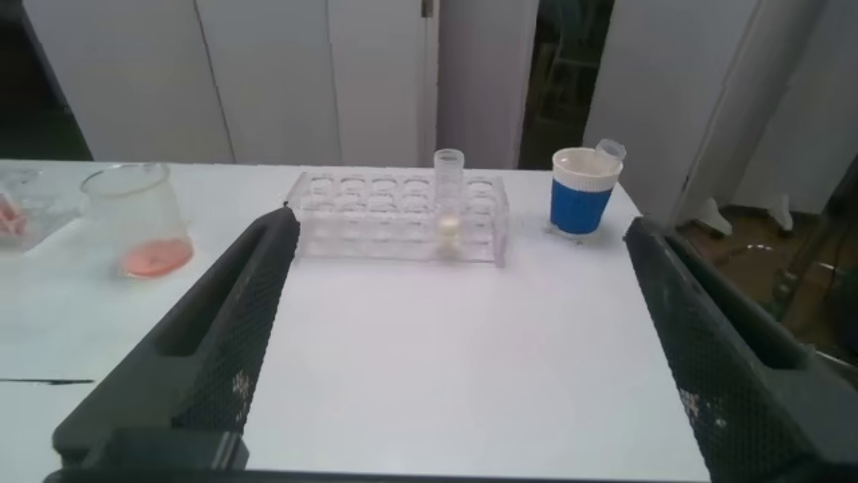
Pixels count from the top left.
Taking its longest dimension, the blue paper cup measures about 4 inches.
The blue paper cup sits 20 inches from the camera.
